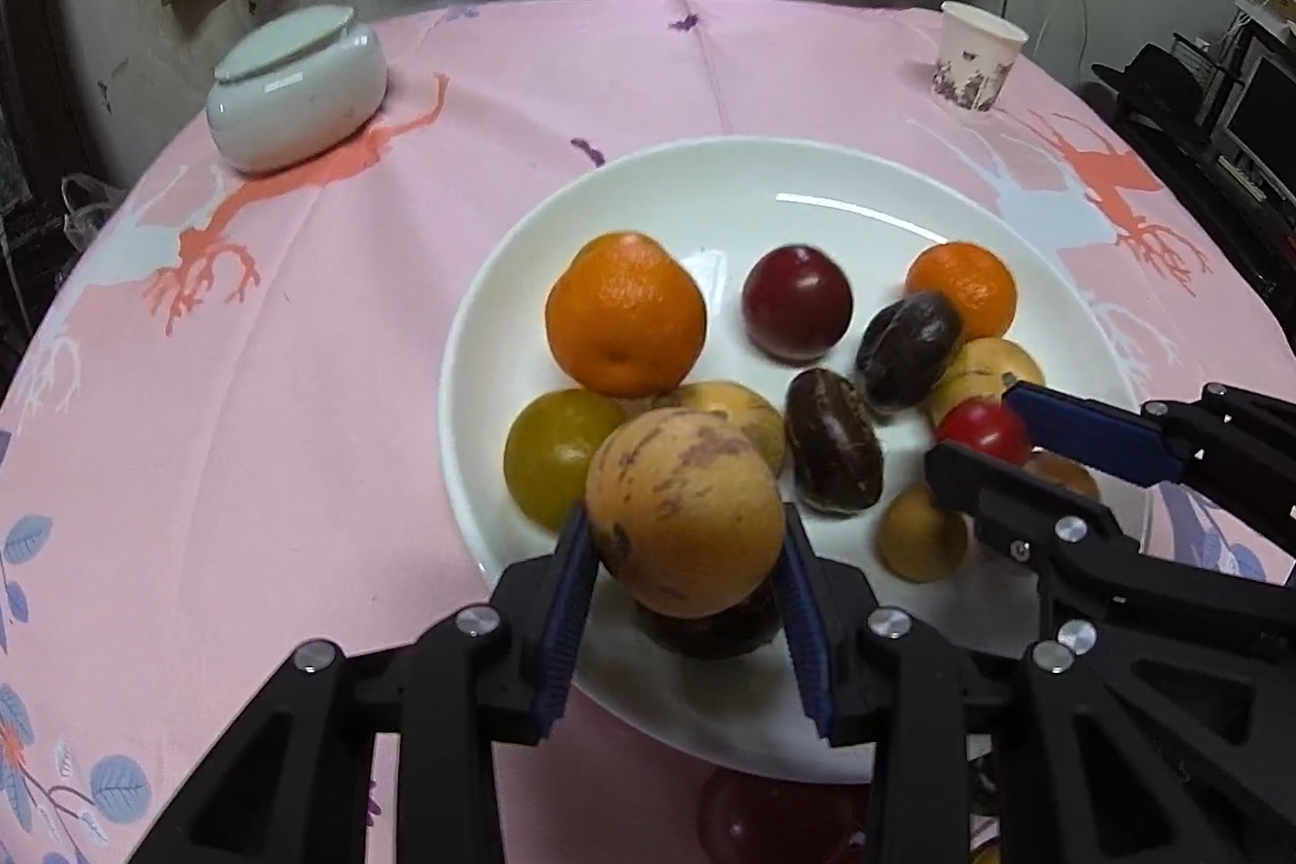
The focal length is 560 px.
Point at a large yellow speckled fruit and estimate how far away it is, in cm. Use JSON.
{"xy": [683, 508], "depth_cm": 9.1}
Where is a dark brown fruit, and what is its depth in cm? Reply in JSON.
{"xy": [830, 430], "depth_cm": 14.5}
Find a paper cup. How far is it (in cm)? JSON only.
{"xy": [982, 44], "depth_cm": 31.5}
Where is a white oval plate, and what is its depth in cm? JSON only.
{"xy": [724, 199], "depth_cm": 24.3}
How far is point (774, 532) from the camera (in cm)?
9.9
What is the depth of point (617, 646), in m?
0.130
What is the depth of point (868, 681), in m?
0.070
